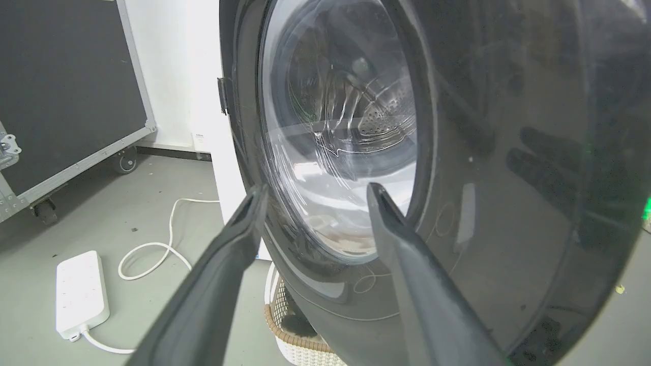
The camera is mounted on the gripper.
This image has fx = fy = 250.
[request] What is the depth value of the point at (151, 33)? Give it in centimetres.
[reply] 93.8
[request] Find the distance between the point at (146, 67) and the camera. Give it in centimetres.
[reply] 101.2
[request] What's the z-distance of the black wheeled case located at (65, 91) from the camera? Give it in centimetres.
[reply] 75.1
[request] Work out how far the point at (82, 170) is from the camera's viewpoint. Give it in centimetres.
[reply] 84.7
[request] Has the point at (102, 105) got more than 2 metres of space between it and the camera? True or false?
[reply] False.
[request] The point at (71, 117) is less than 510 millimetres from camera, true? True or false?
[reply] False.
